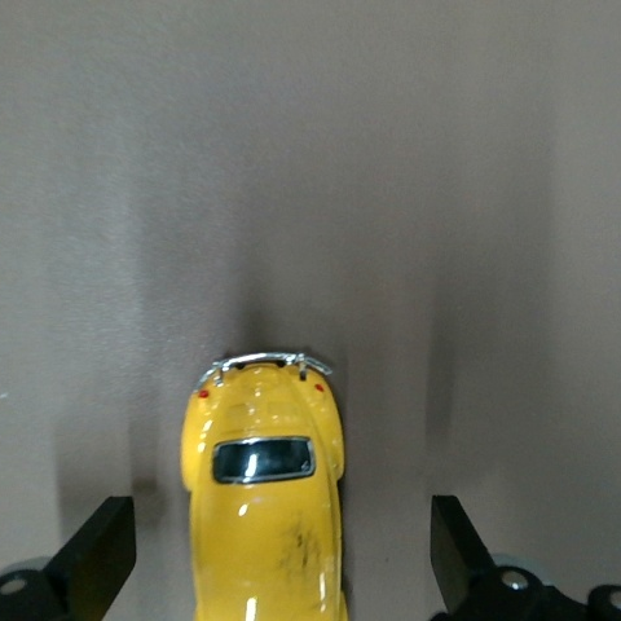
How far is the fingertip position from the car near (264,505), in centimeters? 4.3
